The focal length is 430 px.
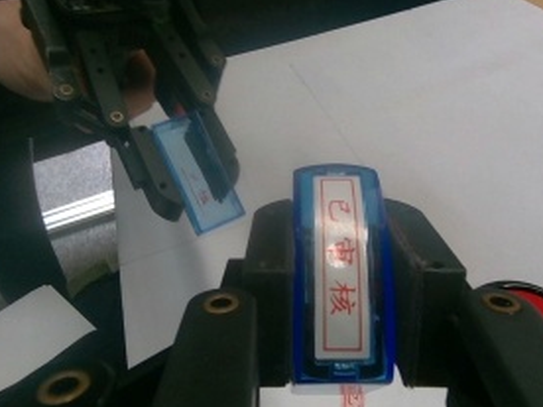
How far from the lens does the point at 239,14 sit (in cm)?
118.3

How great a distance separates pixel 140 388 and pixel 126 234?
279 millimetres

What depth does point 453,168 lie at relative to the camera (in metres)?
0.325

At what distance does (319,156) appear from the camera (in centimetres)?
35.7

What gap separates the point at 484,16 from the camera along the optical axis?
47.4 cm

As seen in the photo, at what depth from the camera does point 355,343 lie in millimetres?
79

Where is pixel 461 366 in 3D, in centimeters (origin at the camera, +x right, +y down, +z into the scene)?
(3.2, 2.8, 7.0)

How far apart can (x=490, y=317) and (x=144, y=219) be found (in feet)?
0.998

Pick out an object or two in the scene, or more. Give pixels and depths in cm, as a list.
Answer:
- blue stamp (339, 272): 8.3 cm

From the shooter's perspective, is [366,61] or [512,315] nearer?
[512,315]

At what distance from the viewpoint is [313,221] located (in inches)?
3.49

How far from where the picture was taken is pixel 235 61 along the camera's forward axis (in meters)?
0.484

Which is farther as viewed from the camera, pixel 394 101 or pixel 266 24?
pixel 266 24

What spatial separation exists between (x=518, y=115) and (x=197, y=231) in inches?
12.20

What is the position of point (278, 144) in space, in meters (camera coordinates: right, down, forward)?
(0.007, -0.051, 0.375)

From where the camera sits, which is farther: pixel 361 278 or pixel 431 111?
pixel 431 111

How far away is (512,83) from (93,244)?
1178 mm

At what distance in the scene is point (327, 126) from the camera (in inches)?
15.05
